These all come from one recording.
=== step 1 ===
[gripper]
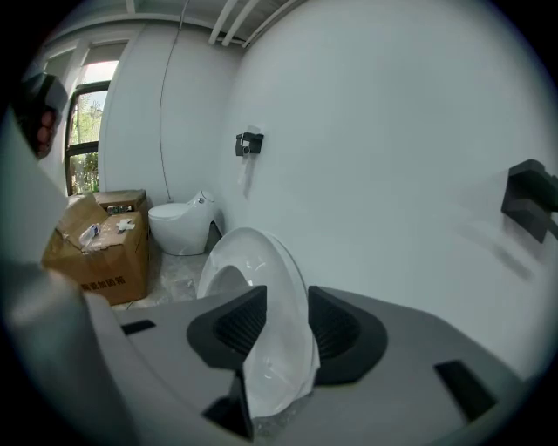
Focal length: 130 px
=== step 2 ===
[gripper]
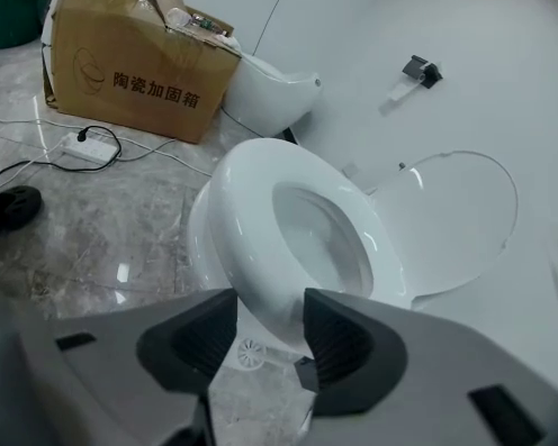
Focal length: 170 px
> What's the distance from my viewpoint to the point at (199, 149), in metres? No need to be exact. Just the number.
0.75
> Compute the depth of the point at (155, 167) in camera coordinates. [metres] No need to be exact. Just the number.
0.55
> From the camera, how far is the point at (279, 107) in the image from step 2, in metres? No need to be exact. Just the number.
1.00
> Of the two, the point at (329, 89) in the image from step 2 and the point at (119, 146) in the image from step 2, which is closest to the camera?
point at (119, 146) in the image from step 2
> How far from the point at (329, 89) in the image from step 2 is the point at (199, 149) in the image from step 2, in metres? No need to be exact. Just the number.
1.16
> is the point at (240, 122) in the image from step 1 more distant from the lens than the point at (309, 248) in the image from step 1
yep
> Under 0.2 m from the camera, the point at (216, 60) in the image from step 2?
nope
